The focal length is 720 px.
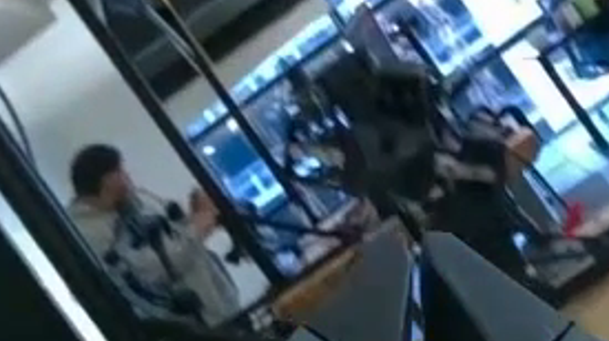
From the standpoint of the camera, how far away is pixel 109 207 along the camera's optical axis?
218.4cm

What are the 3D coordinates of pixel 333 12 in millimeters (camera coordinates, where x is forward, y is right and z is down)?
(4311, 181, -952)

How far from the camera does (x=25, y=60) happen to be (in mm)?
3724

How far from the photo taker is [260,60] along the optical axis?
170.29 inches

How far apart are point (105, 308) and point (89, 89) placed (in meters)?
3.111

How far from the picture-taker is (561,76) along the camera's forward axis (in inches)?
166.39

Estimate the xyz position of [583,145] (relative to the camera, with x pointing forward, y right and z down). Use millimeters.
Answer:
(4272, 1704, -156)

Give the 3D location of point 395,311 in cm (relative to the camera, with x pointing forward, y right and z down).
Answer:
(7.7, 1.0, 1.5)

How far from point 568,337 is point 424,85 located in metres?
0.553

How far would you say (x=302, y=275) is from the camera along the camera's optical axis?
1936mm

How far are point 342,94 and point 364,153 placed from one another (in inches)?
3.36

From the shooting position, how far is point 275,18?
4.310 m

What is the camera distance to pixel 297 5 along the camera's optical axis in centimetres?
430.0

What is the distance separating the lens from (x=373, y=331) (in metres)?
0.073

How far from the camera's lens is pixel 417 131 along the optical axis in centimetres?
59.9
